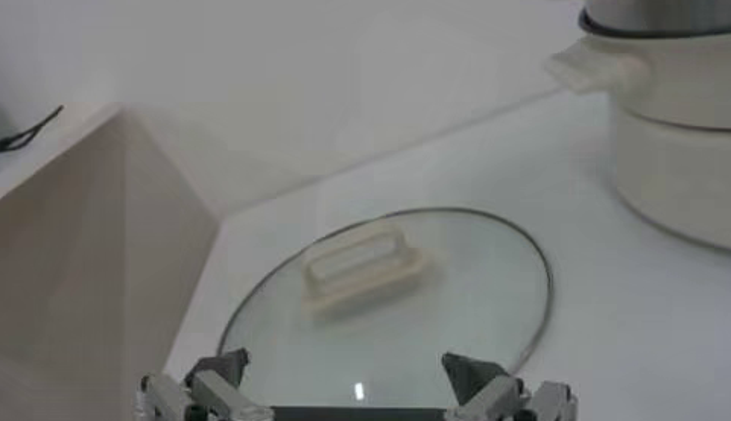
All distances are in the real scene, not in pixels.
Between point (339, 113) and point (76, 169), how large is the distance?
0.367m

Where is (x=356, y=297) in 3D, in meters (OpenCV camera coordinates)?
(-0.008, 0.072, 0.414)

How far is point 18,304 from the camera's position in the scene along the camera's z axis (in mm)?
731

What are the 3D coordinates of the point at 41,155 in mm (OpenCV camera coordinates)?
(-315, -54, 465)

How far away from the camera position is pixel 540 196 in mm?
471

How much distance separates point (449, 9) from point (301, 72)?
19.2 cm

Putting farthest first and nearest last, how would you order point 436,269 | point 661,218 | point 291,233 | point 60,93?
point 60,93, point 291,233, point 436,269, point 661,218

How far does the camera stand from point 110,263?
0.717m

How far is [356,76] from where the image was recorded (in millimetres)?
642

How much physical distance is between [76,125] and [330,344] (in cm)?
38.5

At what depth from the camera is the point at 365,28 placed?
619mm

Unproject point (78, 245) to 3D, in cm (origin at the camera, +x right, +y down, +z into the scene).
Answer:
(-42.2, 5.1, 70.1)

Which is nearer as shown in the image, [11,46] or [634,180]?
[634,180]

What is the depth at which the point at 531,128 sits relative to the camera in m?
0.599

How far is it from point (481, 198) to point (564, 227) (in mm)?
100

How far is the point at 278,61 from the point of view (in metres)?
0.627

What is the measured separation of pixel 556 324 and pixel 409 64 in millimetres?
407

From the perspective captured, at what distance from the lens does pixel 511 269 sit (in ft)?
1.288

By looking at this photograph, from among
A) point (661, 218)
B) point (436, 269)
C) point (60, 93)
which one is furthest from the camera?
point (60, 93)

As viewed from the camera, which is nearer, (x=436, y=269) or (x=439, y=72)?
(x=436, y=269)

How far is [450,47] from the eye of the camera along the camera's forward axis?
25.01 inches

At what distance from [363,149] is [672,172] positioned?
40.2 cm
